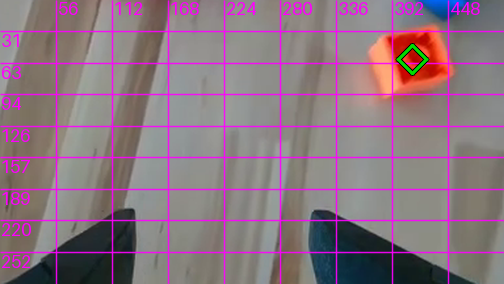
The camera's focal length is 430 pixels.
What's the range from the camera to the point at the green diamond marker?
24.0cm.
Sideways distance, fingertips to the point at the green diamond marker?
Right by 11.6cm.
